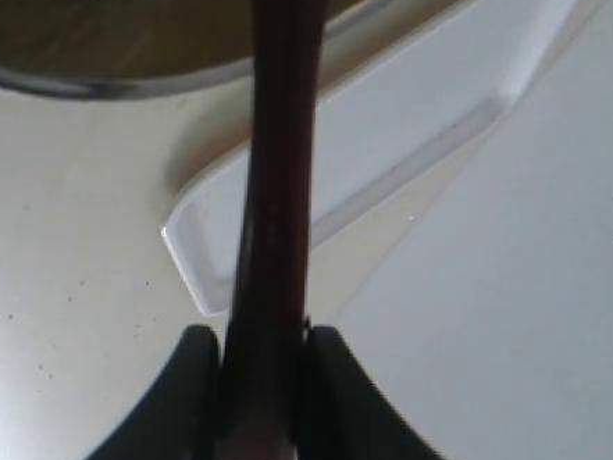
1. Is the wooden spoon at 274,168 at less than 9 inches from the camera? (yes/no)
Yes.
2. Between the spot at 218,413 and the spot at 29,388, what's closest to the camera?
The spot at 218,413.
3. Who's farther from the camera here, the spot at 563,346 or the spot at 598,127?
The spot at 563,346.
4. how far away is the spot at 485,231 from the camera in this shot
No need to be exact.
About 24 inches.
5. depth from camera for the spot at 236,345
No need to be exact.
About 4 inches.
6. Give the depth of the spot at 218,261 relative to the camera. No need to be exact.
About 15 inches.
